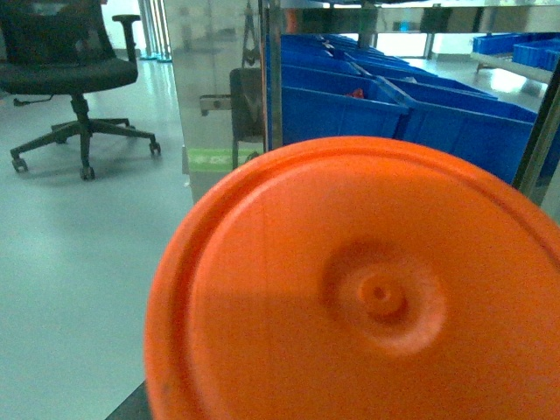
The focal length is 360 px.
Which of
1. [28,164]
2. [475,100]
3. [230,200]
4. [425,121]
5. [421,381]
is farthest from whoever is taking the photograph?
[28,164]

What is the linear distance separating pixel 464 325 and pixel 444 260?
0.049ft

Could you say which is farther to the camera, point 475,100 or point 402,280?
point 475,100

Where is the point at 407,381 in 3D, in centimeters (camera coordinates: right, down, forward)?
(2.3, 3.2, 6.8)

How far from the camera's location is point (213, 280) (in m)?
0.079

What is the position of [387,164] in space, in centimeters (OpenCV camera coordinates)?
(2.7, -1.4, 9.3)

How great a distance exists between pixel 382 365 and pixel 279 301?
2.4cm

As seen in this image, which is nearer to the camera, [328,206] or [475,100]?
[328,206]

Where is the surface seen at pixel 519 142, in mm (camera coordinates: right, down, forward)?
(568, -183, 849)

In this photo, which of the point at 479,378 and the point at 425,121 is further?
the point at 425,121

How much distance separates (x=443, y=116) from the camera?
2.680ft

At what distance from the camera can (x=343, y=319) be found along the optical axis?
75 millimetres

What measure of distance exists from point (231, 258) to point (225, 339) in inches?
0.71

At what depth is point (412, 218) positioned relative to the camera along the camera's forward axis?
0.085 meters

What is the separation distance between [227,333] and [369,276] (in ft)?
0.112

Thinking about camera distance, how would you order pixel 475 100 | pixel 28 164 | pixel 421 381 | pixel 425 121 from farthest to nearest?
pixel 28 164 → pixel 475 100 → pixel 425 121 → pixel 421 381

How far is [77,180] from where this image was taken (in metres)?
1.526

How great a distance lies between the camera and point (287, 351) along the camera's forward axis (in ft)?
0.231

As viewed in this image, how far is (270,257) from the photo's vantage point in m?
0.081

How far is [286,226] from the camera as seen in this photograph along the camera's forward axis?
8.5 centimetres

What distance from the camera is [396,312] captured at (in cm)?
7.6

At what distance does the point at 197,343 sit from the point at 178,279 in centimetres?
1.5

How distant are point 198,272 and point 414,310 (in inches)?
1.92
